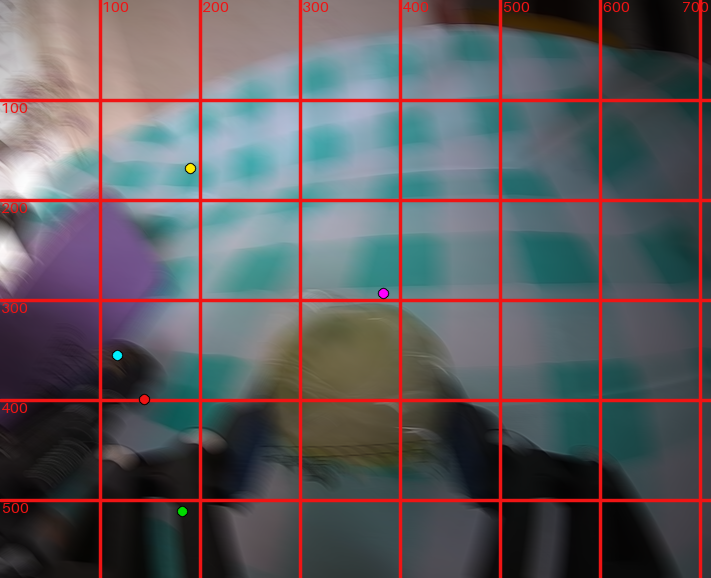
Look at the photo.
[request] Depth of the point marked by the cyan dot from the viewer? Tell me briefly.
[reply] Close to 14.4 cm.
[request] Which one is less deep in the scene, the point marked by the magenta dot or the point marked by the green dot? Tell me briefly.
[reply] Looks like the point marked by the green dot.
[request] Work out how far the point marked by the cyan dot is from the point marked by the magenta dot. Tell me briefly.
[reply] It comes to 17.3 cm.
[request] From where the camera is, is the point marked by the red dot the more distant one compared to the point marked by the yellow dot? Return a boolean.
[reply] False
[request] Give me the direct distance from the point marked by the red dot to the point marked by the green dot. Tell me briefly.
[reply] Straight line: 17.4 cm.
